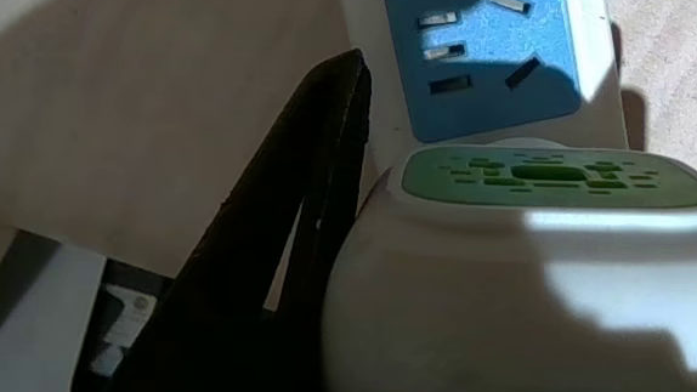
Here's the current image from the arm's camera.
[request] distance camera pixel [652, 381]
[reply] Approximately 6.7 centimeters.
[request] distance camera pixel [46, 301]
[reply] Approximately 73.3 centimeters.
[request] distance camera pixel [118, 146]
[reply] Approximately 19.8 centimeters.
